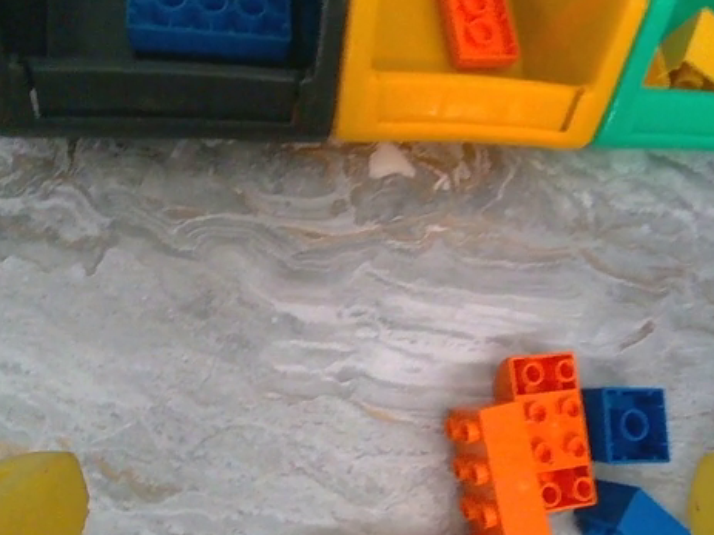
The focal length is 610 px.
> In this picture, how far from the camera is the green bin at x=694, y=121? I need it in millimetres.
Around 281 millimetres
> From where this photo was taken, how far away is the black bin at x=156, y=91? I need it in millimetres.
Around 216 millimetres
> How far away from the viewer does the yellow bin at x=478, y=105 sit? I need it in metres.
Around 0.249 metres
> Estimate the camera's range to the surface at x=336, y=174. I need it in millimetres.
Around 270 millimetres
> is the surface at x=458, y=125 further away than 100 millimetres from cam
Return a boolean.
True
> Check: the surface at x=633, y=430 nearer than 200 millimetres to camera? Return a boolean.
False
